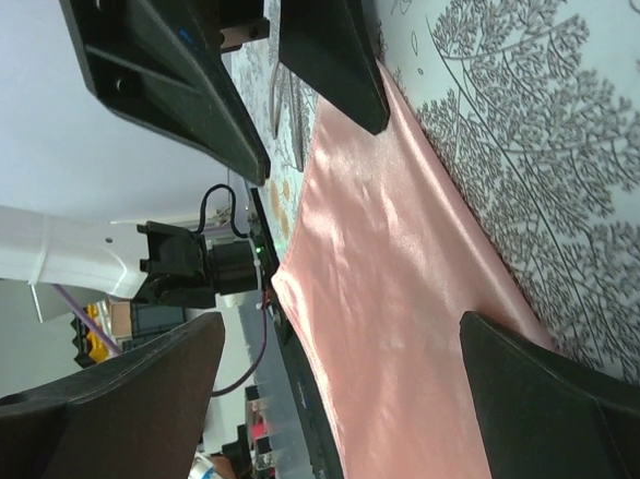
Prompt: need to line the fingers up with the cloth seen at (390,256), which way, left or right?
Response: right

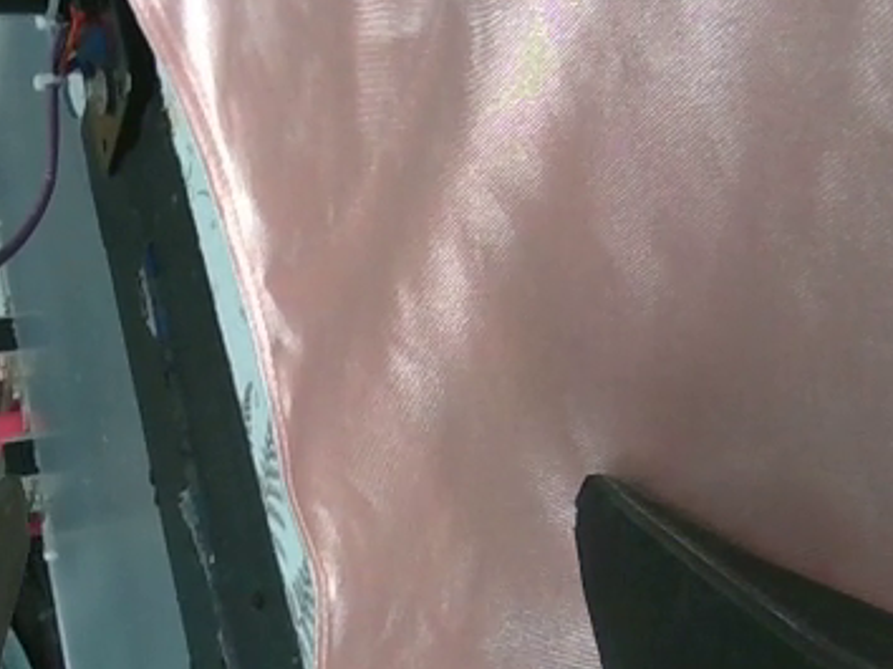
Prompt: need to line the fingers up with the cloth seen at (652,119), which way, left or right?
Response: right

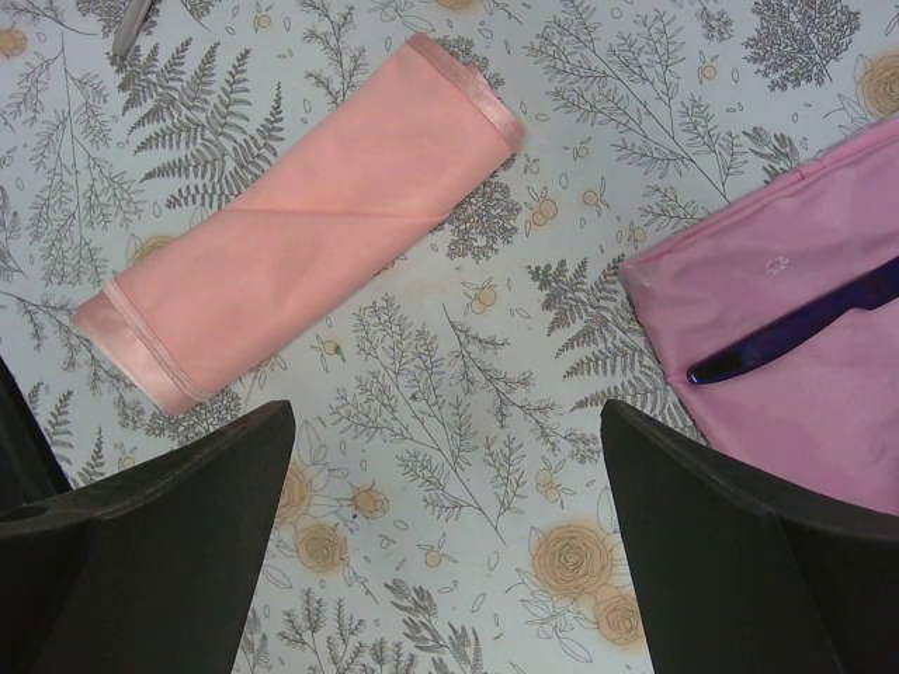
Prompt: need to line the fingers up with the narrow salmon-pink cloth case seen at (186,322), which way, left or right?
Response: left

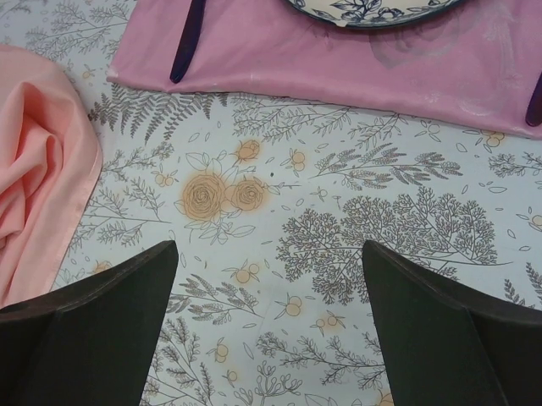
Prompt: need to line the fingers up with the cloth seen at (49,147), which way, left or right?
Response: left

